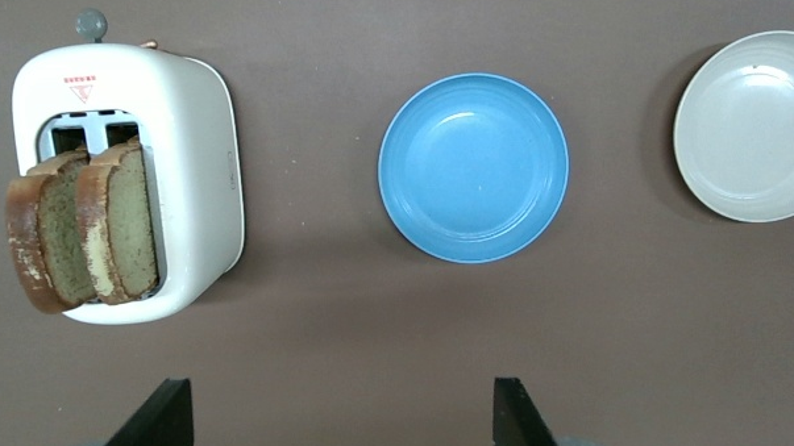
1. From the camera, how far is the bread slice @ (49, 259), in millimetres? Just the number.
334
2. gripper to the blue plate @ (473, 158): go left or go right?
right
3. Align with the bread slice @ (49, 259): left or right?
left
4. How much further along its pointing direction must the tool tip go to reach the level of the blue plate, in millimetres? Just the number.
389
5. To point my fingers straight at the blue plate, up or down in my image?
up
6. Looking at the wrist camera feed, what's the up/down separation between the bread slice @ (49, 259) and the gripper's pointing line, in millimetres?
up: 5
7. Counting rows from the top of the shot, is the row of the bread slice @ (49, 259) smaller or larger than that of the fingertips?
smaller
